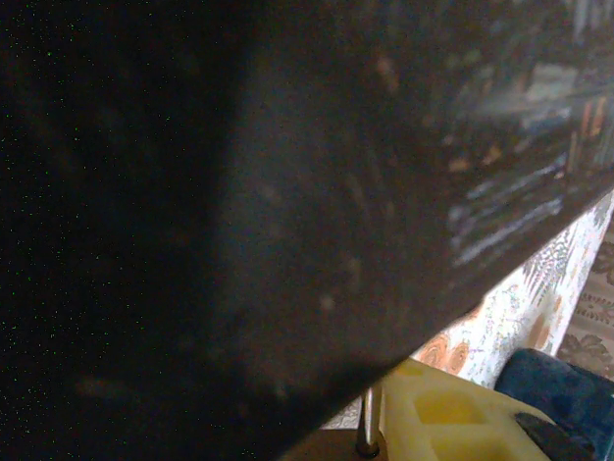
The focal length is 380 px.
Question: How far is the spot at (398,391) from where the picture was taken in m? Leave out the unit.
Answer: 0.070

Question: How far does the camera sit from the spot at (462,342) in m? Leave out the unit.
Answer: 0.261

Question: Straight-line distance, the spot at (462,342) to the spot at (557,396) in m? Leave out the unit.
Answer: 0.120

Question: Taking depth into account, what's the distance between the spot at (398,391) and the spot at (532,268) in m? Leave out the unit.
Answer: 0.308

